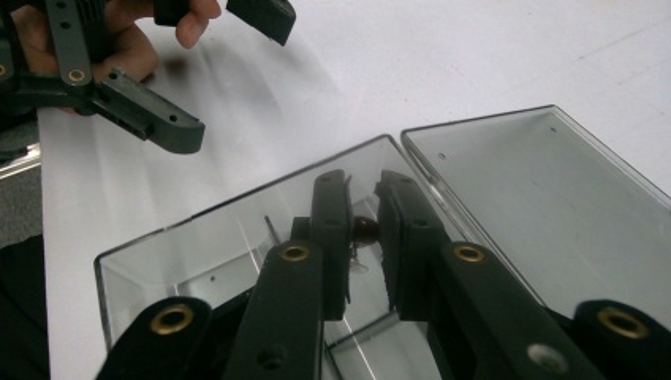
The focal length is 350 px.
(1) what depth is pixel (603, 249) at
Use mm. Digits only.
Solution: 162
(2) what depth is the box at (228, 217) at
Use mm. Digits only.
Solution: 146
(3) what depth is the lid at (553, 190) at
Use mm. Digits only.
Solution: 180
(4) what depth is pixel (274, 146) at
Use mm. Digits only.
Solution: 201
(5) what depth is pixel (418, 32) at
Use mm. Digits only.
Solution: 255
